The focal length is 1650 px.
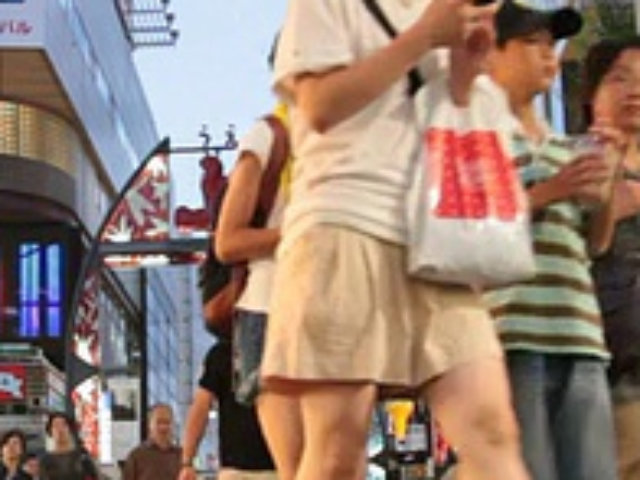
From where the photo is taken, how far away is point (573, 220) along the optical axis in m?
4.37

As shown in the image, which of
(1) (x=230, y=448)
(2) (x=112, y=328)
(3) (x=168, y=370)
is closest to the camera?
(1) (x=230, y=448)

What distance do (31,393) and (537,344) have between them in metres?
41.1

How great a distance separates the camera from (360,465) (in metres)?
3.58

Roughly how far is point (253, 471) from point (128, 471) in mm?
2960

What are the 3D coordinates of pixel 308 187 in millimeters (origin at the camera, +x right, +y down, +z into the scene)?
(-27, -109, 3540)

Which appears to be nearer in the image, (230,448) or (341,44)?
(341,44)

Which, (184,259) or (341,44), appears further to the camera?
(184,259)

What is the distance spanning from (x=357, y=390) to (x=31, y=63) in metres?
43.8

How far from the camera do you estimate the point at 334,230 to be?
3457 millimetres

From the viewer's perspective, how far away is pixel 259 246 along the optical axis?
4.32 meters

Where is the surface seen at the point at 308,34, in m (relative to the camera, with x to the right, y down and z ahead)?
(-0.03, -0.43, 3.50)

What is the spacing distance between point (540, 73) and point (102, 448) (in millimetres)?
46677

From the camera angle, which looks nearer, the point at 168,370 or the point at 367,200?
the point at 367,200

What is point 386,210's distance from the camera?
11.4 feet

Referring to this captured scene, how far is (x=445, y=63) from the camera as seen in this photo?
3603 mm

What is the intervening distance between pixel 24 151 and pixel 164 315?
2888cm

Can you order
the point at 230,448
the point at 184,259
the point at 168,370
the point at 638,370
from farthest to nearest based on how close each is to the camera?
the point at 168,370
the point at 184,259
the point at 230,448
the point at 638,370

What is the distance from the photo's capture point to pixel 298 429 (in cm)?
423

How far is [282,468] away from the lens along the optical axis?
166 inches

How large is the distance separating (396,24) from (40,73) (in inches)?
1744

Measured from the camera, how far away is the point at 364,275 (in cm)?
343

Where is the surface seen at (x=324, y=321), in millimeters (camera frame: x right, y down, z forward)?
(9, 168, 3413)
